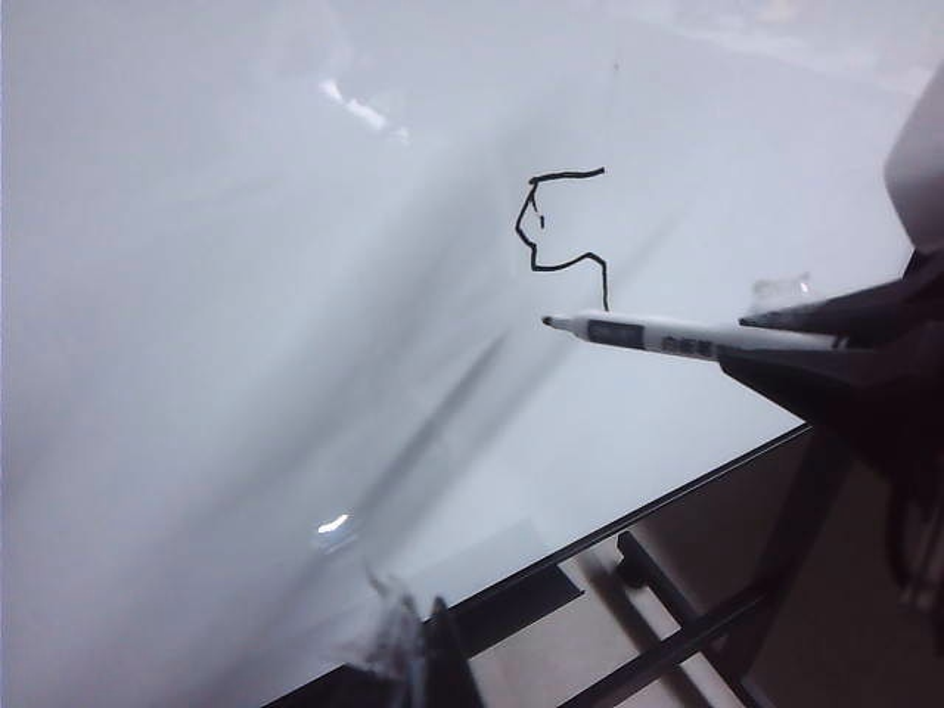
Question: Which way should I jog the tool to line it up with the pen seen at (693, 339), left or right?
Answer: right

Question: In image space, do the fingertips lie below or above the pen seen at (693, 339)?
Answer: Below

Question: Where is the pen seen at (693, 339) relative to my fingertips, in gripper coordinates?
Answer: 9.0 centimetres right, 4.3 centimetres down, 17.0 centimetres forward

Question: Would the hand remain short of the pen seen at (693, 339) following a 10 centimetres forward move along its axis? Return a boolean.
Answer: True

